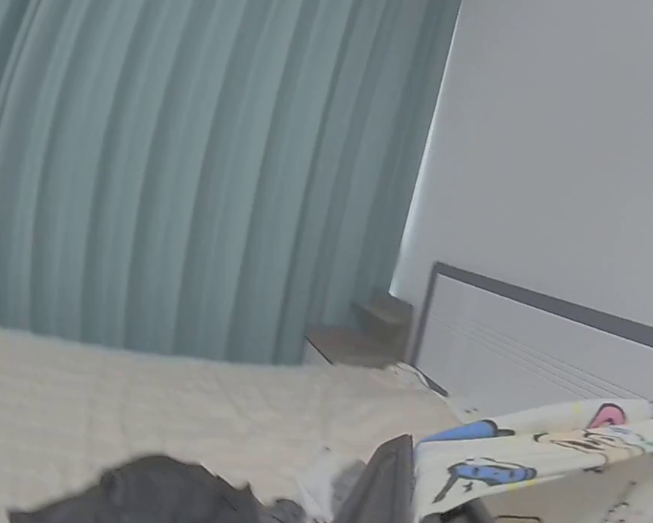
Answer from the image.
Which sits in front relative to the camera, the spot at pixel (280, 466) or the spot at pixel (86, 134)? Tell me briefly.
The spot at pixel (280, 466).
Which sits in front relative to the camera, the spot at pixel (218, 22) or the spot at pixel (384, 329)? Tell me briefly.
The spot at pixel (218, 22).
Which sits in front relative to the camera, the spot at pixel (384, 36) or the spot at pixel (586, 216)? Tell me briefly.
The spot at pixel (586, 216).
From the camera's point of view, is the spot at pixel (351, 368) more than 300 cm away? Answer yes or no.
No.
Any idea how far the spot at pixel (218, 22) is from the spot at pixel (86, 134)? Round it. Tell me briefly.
They're about 63 cm apart.
